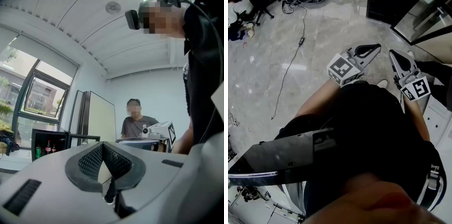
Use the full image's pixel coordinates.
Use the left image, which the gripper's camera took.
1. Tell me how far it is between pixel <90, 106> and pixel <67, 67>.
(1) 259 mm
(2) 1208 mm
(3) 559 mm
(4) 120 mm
2
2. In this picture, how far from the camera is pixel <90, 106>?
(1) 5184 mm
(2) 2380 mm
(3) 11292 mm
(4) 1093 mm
4
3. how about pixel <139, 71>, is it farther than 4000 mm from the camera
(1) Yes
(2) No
2
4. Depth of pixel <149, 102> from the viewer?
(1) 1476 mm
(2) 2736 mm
1
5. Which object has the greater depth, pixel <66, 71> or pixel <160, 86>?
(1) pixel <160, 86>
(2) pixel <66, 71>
1
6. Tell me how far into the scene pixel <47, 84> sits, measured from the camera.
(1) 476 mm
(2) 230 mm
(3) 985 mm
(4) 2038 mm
3
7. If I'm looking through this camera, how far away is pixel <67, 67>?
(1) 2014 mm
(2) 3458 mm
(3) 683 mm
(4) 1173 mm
4
